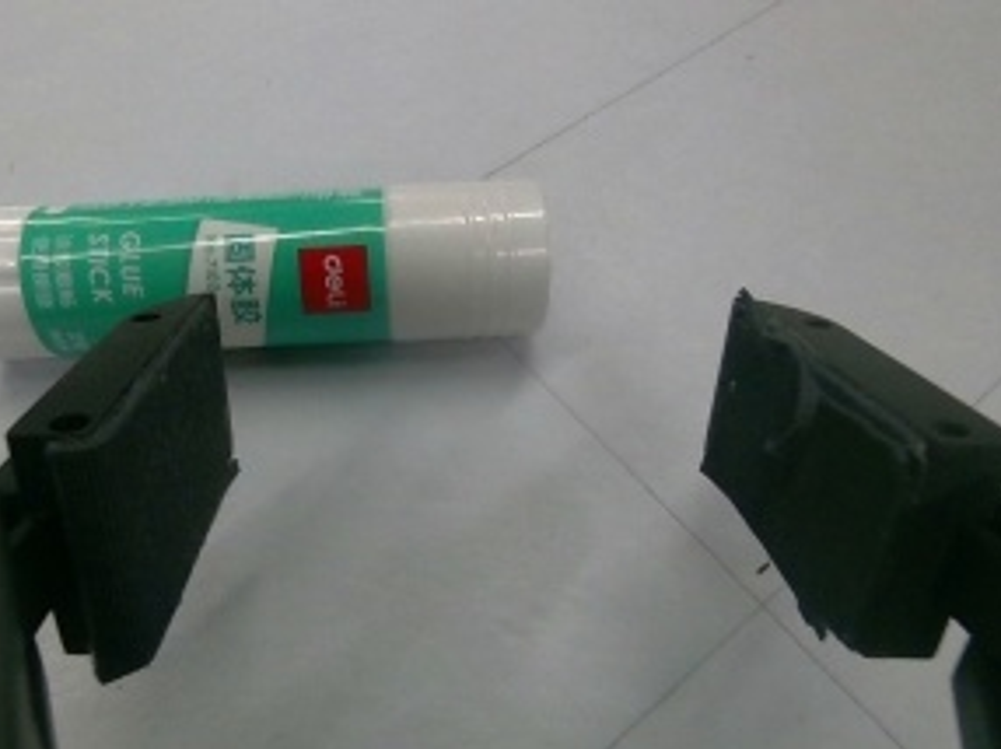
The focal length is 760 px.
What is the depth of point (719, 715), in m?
0.11
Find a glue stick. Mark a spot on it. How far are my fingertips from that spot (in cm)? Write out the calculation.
Where the fingertips would meet: at (453, 387), depth: about 10.8 cm
Glue stick: at (397, 264), depth: about 12.1 cm
Forward = object depth - fingertip depth = 12.1 - 10.8 = 1.3 cm
Right of the fingertips: about -0.8 cm
Down from the fingertips: about -2.0 cm
Straight-line distance = sqrt(forward^2 + right^2 + down^2) = sqrt(1.3^2 + (-0.8)^2 + (-2.0)^2) = 2.5 cm
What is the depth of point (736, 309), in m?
0.10
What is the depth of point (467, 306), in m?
0.12
